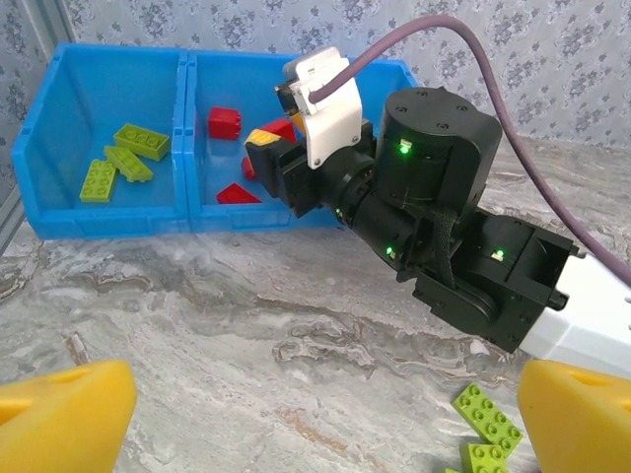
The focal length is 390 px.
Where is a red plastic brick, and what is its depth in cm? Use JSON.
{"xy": [224, 120], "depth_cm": 54.5}
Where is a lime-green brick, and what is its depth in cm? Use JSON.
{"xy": [97, 187], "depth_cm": 46.4}
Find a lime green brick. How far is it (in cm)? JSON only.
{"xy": [143, 142], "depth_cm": 50.7}
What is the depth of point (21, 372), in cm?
34.4
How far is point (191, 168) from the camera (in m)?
0.393
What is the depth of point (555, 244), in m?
0.249
